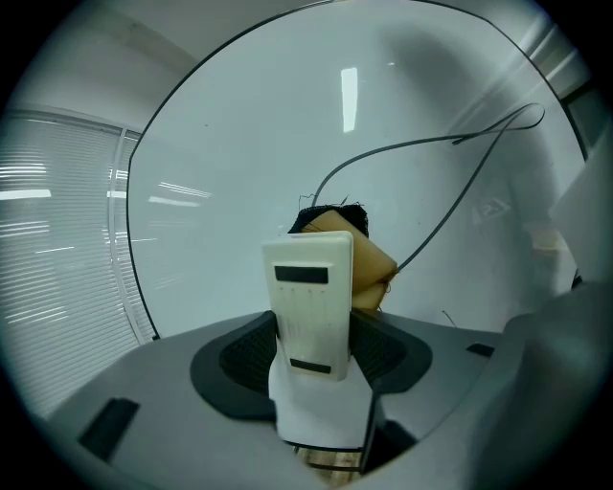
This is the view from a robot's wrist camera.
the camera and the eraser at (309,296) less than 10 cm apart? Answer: Yes.
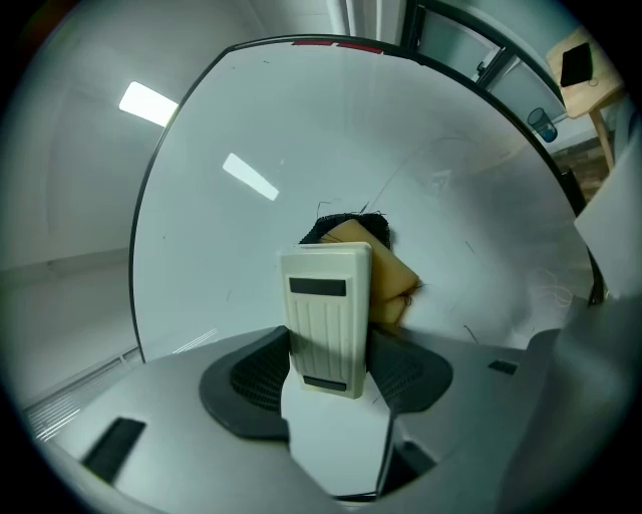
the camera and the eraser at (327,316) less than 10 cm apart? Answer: Yes.
